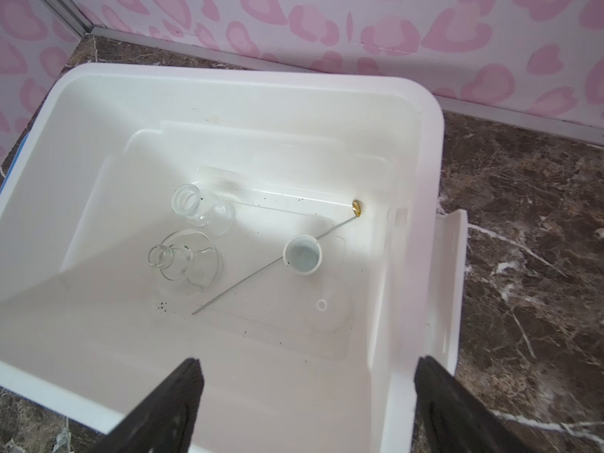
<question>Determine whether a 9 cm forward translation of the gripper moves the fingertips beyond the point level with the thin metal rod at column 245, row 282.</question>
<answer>no</answer>
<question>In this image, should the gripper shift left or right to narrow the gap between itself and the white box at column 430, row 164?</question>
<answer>right</answer>
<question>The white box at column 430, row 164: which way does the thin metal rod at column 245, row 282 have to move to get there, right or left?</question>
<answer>right</answer>
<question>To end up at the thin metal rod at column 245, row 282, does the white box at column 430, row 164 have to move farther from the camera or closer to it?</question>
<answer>farther</answer>
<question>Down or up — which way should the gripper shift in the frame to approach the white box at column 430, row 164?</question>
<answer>up</answer>
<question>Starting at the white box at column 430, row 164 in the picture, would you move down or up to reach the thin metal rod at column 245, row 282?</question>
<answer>down</answer>
